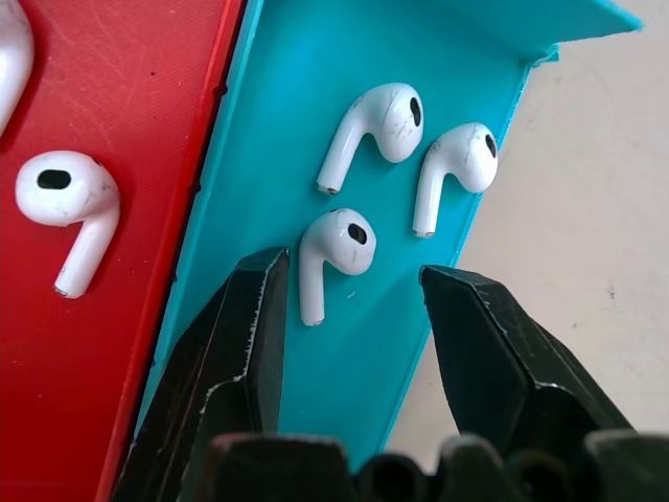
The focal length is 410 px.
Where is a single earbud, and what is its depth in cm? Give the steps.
Position in the image: (331, 252)
Edges: (299, 292), (364, 218)
Apparent size = √((364 - 299)² + (292 - 218)²) = 98 px
True size ≈ 2.4 cm
Distance = focal length · true size / apparent size = 410 · 2.4 / 98 = 10.0 cm
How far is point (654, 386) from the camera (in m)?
0.156
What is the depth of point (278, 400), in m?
0.076
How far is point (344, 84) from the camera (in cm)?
10.0
